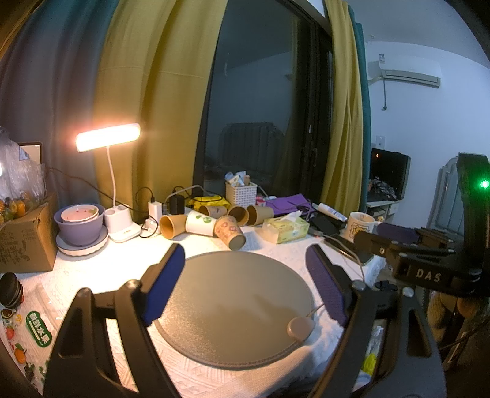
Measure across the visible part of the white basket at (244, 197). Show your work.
Actual size ≈ 11.9 cm
Edge pixels: (225, 195), (256, 195)
Size in the image = 256 − 225 = 31 px
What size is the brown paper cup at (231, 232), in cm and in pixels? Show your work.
Actual size ≈ 9.9 cm
Edge pixels: (218, 219), (243, 244)
Size in the image = √((243 − 218)² + (244 − 219)²) = 35 px
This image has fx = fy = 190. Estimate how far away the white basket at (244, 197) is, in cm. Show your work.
Depth = focal length × actual size ÷ size in the image = 190 × 11.9 ÷ 31 = 72.9 cm
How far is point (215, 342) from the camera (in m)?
0.22
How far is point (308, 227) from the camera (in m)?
0.56
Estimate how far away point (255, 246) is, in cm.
51.7
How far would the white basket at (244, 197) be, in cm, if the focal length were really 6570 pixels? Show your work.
Depth = focal length × actual size ÷ size in the image = 6570 × 11.9 ÷ 31 = 2522.0 cm
